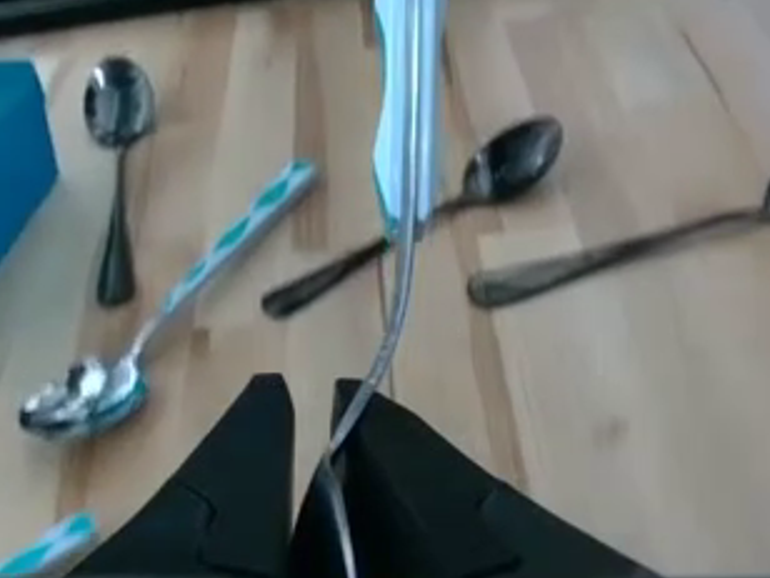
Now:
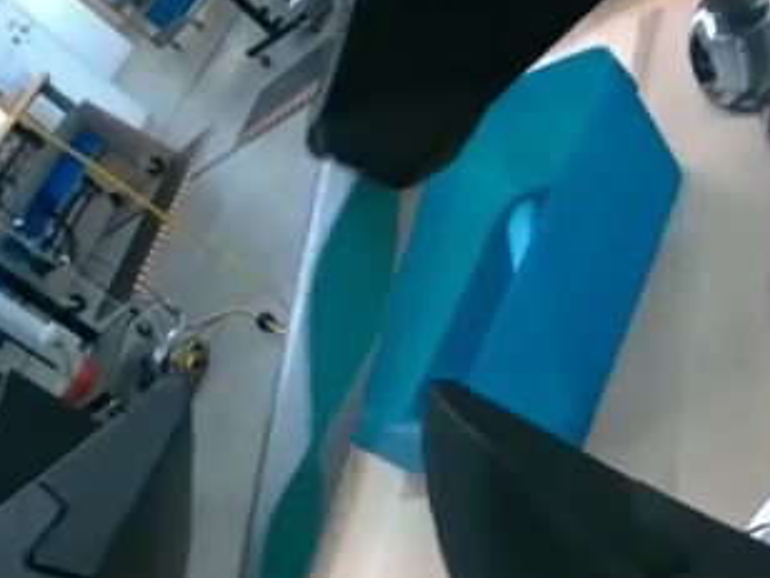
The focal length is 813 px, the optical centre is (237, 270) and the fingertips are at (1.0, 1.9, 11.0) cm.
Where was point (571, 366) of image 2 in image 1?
out of view
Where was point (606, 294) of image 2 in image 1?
out of view
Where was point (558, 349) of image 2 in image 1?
out of view
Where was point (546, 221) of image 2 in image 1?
out of view
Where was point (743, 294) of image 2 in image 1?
[76, 258]
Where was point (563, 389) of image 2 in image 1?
out of view
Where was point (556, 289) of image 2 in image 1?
out of view
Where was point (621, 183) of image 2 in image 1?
[13, 170]
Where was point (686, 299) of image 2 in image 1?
[39, 255]
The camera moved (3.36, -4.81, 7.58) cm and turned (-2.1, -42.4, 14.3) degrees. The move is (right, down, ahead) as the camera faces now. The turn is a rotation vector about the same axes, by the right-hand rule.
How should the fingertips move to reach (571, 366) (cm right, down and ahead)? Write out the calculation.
In image 1: out of view, so can't triangulate
Estimated depth ≈ 30.5 cm
Right of the camera = (x - centre x) × depth / focal length = (571 - 237) × 30.5 / 813 = 12.5 cm
Down from the camera = (y - centre y) × depth / focal length = (366 - 270) × 30.5 / 813 = 3.6 cm
From the fingertips = (right, down, depth) - fingertips = (12.5, 3.6, 30.5) - (1.0, 1.9, 11.0) = (11.5, 1.7, 19.5) cm
Between the fingers? no
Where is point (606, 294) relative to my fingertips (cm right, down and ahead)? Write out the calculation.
In image 1: out of view, so can't triangulate
Estimated depth ≈ 31.8 cm
Right of the camera = (x - centre x) × depth / focal length = (606 - 237) × 31.8 / 813 = 14.4 cm
Down from the camera = (y - centre y) × depth / focal length = (294 - 270) × 31.8 / 813 = 0.9 cm
From the fingertips = (right, down, depth) - fingertips = (14.4, 0.9, 31.8) - (1.0, 1.9, 11.0) = (13.4, -1.0, 20.8) cm
Between the fingers? no
